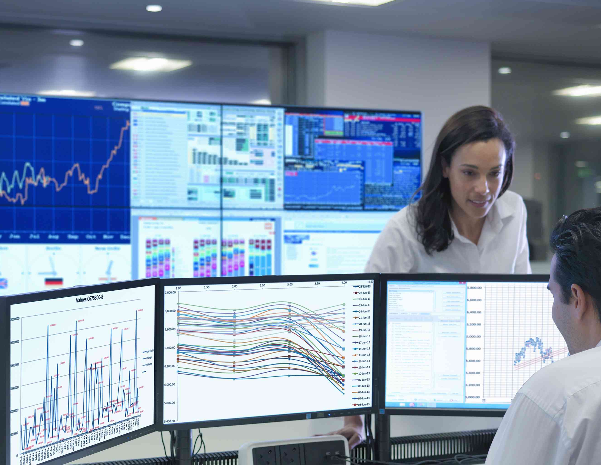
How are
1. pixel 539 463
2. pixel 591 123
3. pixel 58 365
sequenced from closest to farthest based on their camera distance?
pixel 539 463 → pixel 58 365 → pixel 591 123

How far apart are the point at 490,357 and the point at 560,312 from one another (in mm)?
633

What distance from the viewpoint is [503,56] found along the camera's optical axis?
23.8 ft

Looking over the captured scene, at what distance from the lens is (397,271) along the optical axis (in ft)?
8.53

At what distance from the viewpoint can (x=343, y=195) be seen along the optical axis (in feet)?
17.9

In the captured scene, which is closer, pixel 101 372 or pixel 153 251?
pixel 101 372

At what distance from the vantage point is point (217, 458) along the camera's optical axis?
206cm

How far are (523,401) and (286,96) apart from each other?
541 cm

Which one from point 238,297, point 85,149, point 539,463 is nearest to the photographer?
point 539,463

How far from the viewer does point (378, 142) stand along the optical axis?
18.5 feet

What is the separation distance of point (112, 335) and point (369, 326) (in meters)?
0.60

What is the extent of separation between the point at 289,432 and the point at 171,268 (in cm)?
274

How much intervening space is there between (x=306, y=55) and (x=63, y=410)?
5114mm

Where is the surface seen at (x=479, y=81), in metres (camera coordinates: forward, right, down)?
(6.88, 1.20, -1.01)

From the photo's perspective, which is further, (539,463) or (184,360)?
(184,360)

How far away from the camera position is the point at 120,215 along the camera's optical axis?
4.87 meters

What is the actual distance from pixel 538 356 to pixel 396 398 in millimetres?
330

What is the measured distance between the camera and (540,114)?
295 inches

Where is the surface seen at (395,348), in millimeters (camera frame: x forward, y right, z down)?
(2168, 206, 252)

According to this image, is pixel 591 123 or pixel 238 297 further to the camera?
pixel 591 123

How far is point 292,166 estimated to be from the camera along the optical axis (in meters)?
5.31

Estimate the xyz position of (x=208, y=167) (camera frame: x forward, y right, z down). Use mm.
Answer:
(5054, -468, -328)

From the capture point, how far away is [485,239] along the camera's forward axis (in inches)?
106
